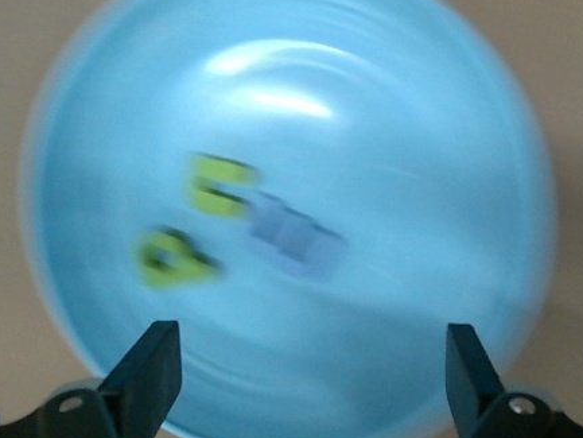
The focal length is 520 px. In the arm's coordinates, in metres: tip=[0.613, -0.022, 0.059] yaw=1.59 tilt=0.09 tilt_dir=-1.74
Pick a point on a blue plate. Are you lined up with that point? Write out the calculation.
Blue plate: pixel (284, 158)
Where the gripper would land: (331, 299)
Gap right in the picture ≈ -0.018 m
Gap up in the picture ≈ 0.059 m
Picture right, in the arm's axes = (cos(yaw), sin(yaw)) = (cos(1.59), sin(1.59)) = (-0.019, 1.000)
Picture up, in the arm's axes = (-sin(yaw), cos(yaw)) = (-1.000, -0.019)
Move = gap right × picture right + gap up × picture up = -0.018 × (-0.019, 1.000) + 0.059 × (-1.000, -0.019) = (-0.059, -0.019) m
Target = tip + move = (0.613, -0.022) + (-0.059, -0.019) = (0.554, -0.041) m
Distance to move = √((-0.059)² + (-0.019)²) = 0.062 m
Lined up (within 0.02 m)? 0.062 ≥ 0.02, so no
